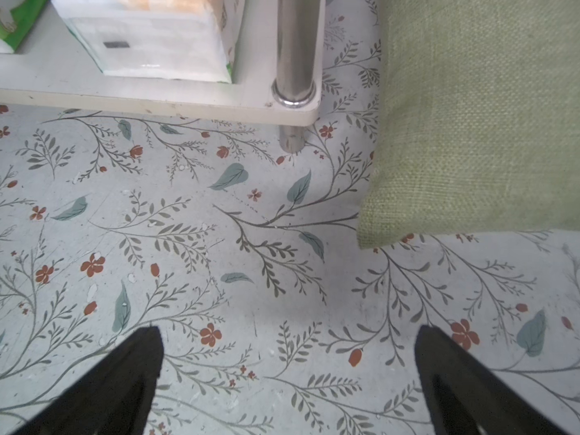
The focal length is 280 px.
end-effector offset to the pillow at column 516, row 96 - right 11.4 centimeters; up 6.5 centimeters; forward 8.3 centimeters
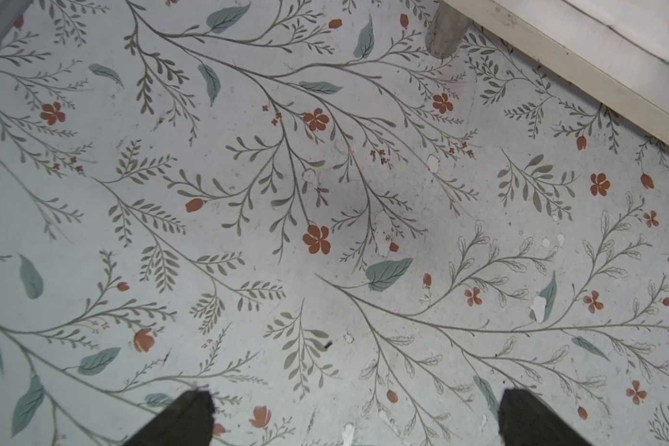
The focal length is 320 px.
end-effector offset to the chrome leg at column 445, row 33 - right 5.3 centimeters; up 9.8 centimeters; forward 17.6 centimeters
